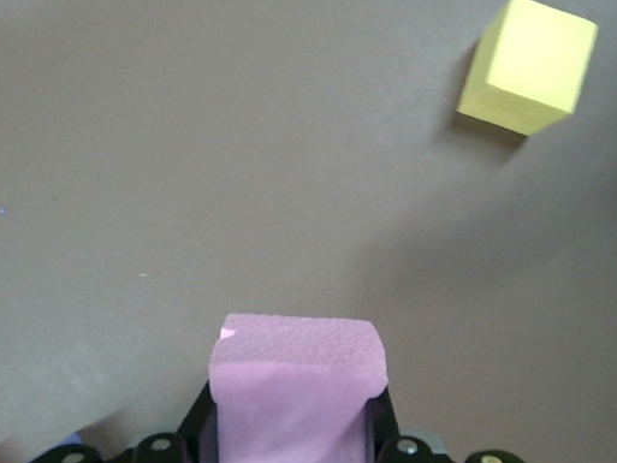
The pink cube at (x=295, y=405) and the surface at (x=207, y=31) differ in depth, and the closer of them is the pink cube at (x=295, y=405).
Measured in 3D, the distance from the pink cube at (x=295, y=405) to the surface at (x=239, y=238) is 221 mm.
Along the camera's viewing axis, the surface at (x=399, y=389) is 345 mm out.
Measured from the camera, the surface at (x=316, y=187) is 350 mm away.
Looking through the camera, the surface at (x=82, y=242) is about 350 mm away.
